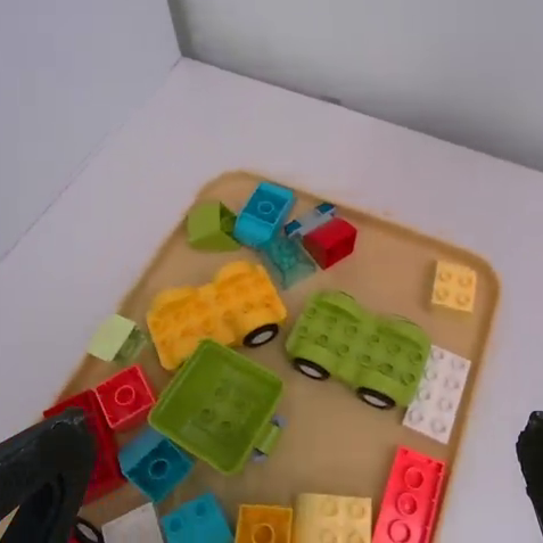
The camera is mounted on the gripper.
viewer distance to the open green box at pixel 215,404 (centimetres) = 30
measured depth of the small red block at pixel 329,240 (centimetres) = 35
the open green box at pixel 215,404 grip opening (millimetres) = 79
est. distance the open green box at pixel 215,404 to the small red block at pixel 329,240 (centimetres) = 15
